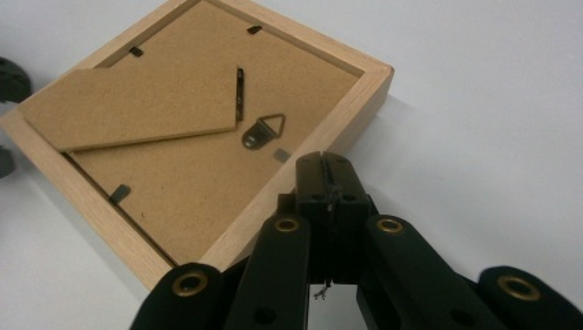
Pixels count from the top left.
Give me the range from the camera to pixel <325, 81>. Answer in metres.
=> 0.128
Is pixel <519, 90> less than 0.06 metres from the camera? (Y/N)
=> N
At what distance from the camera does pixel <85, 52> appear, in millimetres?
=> 186
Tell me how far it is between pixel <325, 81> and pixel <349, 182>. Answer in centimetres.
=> 6.3
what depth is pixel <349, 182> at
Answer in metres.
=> 0.078
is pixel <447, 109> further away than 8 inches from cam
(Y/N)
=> N
